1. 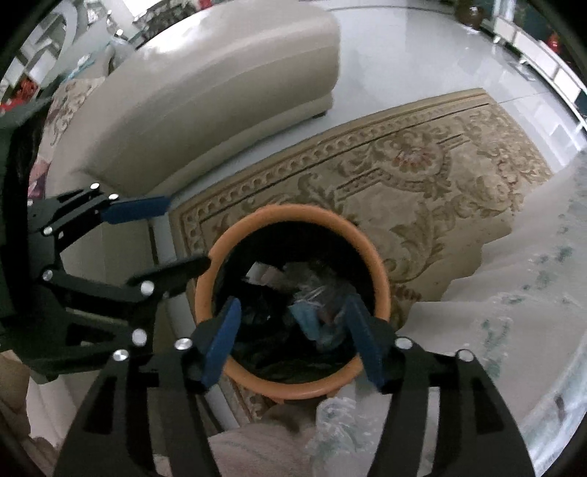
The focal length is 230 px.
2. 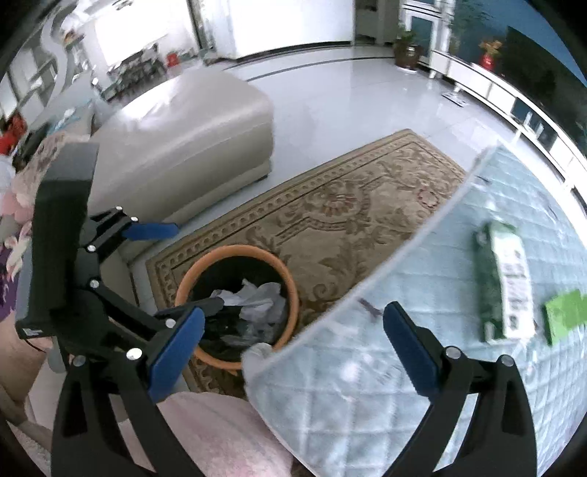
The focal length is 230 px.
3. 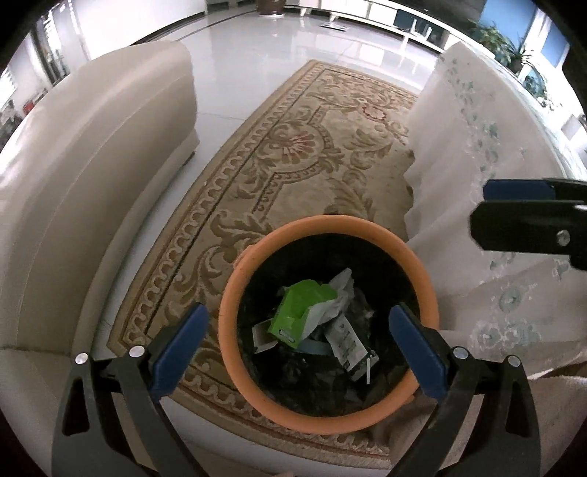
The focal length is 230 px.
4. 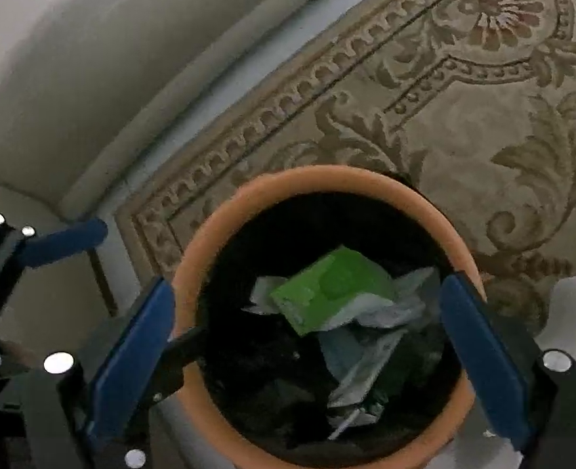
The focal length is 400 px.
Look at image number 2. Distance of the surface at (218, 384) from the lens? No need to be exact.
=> 538 millimeters
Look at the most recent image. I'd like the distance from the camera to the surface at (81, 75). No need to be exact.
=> 471 millimeters
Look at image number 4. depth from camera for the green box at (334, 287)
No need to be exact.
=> 396 millimeters
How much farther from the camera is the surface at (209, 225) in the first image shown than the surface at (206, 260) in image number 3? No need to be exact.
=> 115 millimeters
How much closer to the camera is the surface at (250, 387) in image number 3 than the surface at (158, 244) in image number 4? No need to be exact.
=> 486 millimeters
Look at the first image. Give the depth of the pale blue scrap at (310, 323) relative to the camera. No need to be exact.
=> 358 millimeters
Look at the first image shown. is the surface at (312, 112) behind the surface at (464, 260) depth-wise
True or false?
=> True
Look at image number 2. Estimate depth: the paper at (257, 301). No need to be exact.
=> 504 millimeters
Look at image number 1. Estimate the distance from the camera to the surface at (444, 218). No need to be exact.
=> 498 millimeters
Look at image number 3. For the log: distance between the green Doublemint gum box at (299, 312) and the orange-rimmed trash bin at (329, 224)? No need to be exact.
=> 147 millimeters
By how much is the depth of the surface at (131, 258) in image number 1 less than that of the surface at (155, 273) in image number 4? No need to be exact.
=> 198 millimeters
